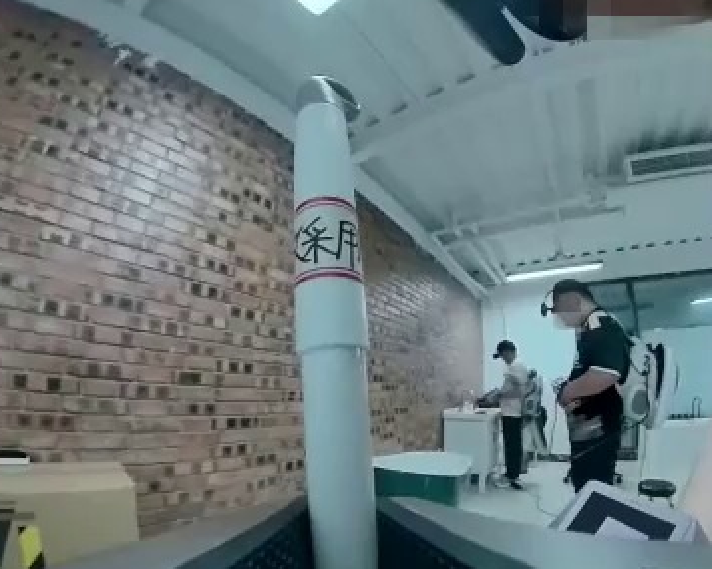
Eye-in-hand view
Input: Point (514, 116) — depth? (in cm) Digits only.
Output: 193.0
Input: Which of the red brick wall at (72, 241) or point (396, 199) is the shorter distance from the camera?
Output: red brick wall at (72, 241)
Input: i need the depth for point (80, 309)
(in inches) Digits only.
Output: 29.7
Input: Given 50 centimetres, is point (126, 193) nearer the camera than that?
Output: Nope
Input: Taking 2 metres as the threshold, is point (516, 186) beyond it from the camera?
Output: Yep
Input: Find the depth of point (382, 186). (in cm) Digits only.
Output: 277.8
